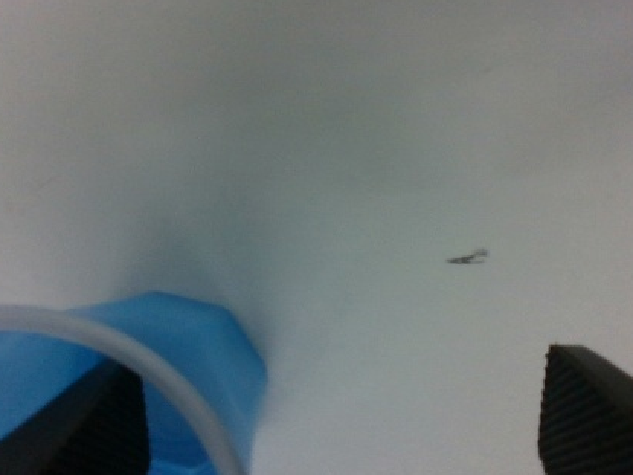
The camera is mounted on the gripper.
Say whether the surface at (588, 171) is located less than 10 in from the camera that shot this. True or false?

true

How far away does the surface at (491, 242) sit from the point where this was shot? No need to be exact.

17 cm

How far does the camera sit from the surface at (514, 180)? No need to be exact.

17 cm

